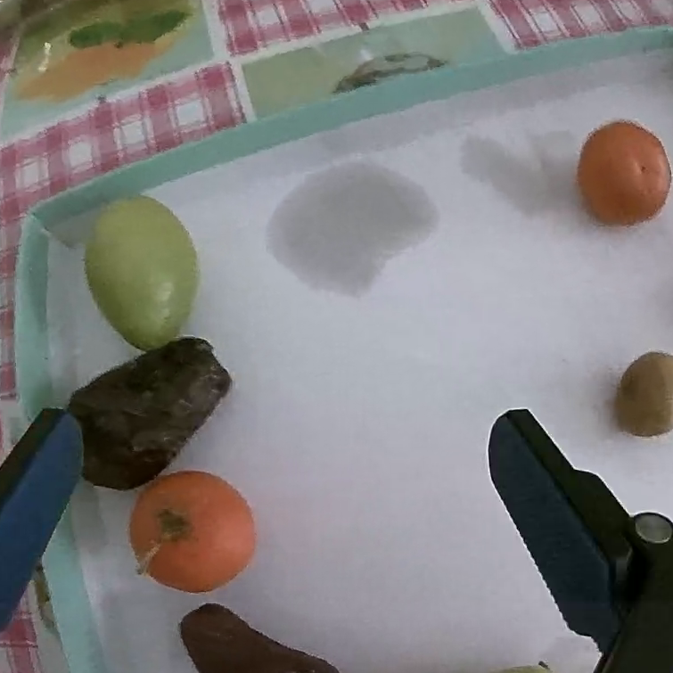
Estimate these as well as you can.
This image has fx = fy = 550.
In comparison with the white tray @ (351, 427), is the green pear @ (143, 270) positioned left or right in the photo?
Left
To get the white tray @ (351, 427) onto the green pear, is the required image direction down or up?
Up
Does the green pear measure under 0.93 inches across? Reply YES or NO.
NO
